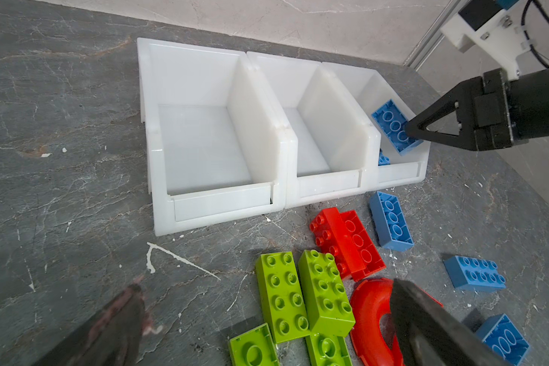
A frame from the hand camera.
Does dragging the small blue brick at 388,117 leftward take it away from the middle of the image? Answer in JSON. -> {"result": "no"}
Would moving the gripper right in the camera's view bring it closer to the blue lego at 390,225? Answer in JSON. -> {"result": "yes"}
Should a rope on the small blue brick at 388,117 be pulled rightwards to centre it in the frame? Answer in JSON. -> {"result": "no"}
